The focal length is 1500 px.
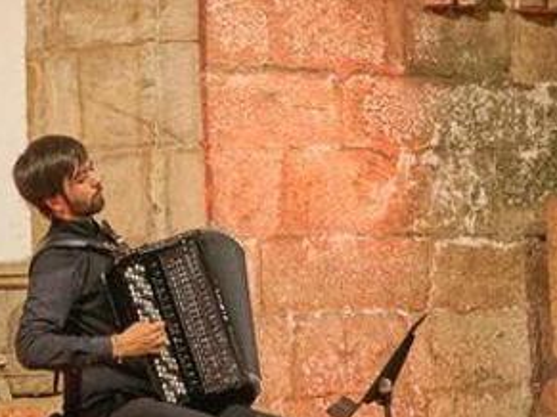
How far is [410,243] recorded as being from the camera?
6.48 meters

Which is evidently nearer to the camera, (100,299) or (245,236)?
(100,299)

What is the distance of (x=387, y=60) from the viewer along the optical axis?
6503 mm

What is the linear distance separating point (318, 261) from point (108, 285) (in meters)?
2.43

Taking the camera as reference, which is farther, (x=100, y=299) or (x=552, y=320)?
(x=552, y=320)

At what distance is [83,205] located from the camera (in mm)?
4088

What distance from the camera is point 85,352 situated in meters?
3.88

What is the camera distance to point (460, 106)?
666 centimetres

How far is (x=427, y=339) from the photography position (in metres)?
6.49

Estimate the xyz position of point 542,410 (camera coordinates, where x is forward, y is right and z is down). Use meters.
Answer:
(6.64, 1.16, 0.89)

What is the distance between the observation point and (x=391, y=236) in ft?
21.1

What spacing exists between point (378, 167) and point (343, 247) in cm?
39

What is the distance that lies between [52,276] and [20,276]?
2.19m

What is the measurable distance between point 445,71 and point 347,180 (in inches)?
27.7

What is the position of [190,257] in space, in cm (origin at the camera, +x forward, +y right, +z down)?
(394, -23, 13)

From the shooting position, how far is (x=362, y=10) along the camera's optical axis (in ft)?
21.3

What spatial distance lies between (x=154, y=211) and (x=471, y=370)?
1.63m

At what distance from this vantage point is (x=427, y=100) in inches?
259

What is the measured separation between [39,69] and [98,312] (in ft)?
7.64

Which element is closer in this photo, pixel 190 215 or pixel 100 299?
pixel 100 299

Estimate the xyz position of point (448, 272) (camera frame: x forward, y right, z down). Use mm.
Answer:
(6562, 738, 279)
